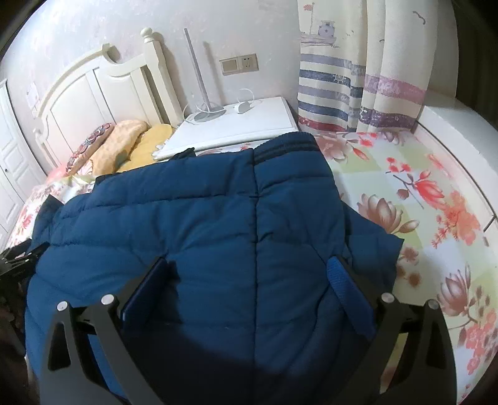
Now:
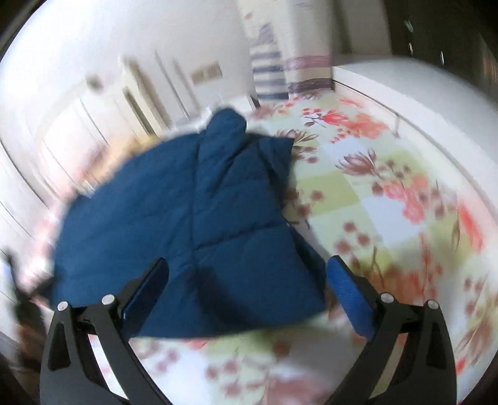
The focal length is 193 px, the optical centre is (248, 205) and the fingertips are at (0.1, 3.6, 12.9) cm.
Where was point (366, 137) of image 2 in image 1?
[463, 241]
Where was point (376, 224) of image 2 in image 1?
out of view
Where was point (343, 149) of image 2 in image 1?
[444, 263]
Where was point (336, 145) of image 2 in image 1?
[438, 251]
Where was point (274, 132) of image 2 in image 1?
[357, 195]
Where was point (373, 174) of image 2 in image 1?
[465, 313]
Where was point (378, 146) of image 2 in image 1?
[473, 261]
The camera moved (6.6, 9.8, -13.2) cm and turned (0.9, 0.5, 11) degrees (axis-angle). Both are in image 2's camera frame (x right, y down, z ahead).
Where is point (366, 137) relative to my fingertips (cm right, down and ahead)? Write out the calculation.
Same point in image 1: (463, 241)
Lens distortion: too large to triangulate
Depth ≈ 23.9 cm
Right of the camera ≈ 17.9 cm
Down from the camera ≈ -10.3 cm
From the fingertips = (right, down, depth) − fingertips = (17.9, -10.3, 23.9) − (0.1, 3.6, 12.9) = (17.8, -13.9, 11.0) cm
Between the fingers? no
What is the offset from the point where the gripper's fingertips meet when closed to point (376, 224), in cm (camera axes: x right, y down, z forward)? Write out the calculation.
Same point in image 1: out of view, so can't triangulate
Depth ≈ 15.6 cm
Right of the camera ≈ 12.3 cm
Down from the camera ≈ 1.8 cm
From the fingertips = (right, down, depth) − fingertips = (12.3, 1.8, 15.6) − (0.1, 3.6, 12.9) = (12.2, -1.8, 2.7) cm
Between the fingers? no
